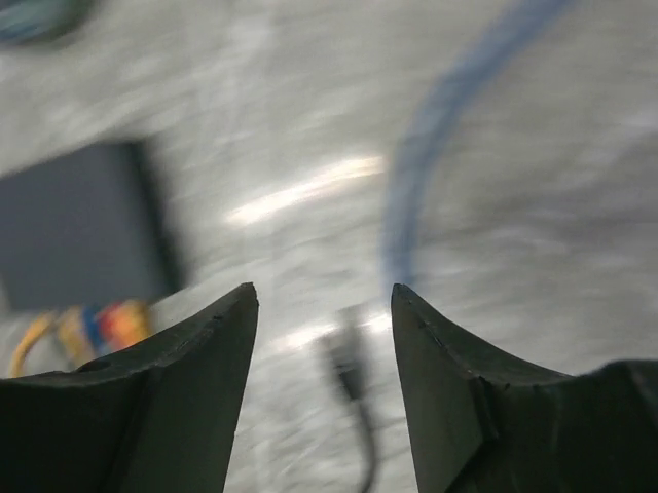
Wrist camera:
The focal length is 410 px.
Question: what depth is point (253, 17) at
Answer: approximately 21.0 cm

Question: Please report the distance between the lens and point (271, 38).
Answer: approximately 20.8 cm

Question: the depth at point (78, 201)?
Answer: approximately 24.5 cm

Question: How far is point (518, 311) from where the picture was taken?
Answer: approximately 19.5 cm

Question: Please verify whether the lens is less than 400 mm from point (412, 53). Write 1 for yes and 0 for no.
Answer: 1

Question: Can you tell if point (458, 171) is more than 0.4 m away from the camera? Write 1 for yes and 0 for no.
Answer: 0

